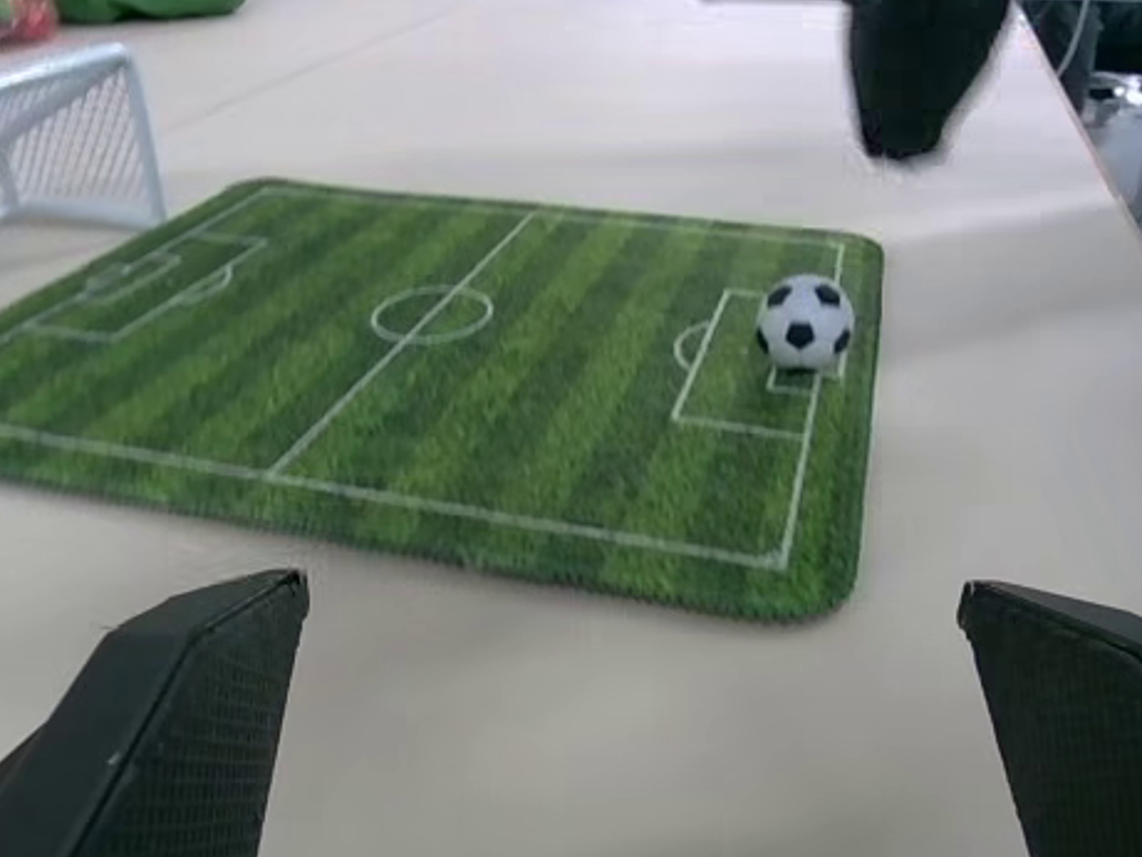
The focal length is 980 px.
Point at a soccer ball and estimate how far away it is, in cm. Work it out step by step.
Pixel: (808, 318)
Endpoints: (756, 323), (853, 323)
Span in the image = 853 − 756 = 97 px
Real span ≈ 2.2 cm
Depth = focal length × real span ÷ span in the image = 980 × 2.2 ÷ 97 = 22.2 cm
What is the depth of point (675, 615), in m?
0.170
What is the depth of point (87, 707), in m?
0.068
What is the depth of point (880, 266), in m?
0.296
